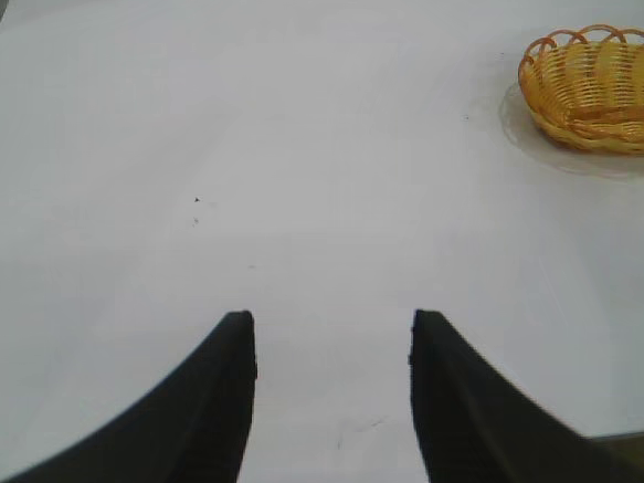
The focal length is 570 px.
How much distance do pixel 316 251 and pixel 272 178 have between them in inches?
3.10

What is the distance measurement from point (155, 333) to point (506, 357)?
0.227 metres

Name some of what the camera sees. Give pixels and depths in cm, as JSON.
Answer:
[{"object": "basket", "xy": [604, 88], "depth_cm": 46.8}, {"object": "worktop", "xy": [251, 138], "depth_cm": 47.8}]

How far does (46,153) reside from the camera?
1.577 ft

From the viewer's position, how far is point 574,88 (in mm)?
470

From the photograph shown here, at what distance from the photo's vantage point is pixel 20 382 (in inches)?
14.50

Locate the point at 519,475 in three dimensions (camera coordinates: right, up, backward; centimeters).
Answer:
(2.3, -2.7, -6.7)

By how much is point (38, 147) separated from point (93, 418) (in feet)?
0.815

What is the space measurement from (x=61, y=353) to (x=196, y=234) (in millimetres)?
117

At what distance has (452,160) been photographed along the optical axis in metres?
0.452

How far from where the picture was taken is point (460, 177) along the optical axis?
442mm

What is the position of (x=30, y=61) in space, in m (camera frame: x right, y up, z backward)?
(-0.278, 0.172, -0.549)

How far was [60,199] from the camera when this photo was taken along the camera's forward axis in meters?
0.451

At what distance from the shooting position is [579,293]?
0.381 meters

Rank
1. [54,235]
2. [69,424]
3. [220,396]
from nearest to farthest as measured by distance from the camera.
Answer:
1. [220,396]
2. [69,424]
3. [54,235]

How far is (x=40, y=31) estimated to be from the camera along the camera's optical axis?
1.891 feet

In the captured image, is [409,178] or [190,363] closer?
[190,363]

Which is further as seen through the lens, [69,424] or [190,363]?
[69,424]
